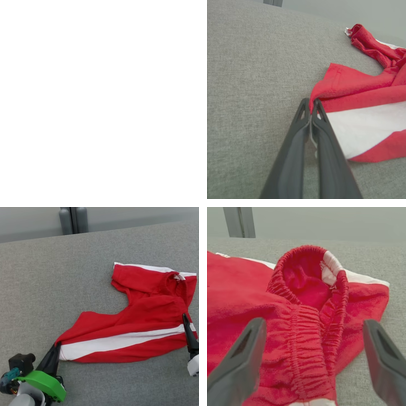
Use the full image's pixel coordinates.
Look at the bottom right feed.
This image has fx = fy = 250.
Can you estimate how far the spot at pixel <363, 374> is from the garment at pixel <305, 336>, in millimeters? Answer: approximately 63 millimeters
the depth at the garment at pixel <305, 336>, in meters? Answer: approximately 0.151 meters
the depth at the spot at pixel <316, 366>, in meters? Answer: approximately 0.139 meters
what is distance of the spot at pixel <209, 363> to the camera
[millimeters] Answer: approximately 161 millimeters
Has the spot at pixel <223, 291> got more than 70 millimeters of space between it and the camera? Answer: yes
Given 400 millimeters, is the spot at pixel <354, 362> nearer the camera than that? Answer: yes
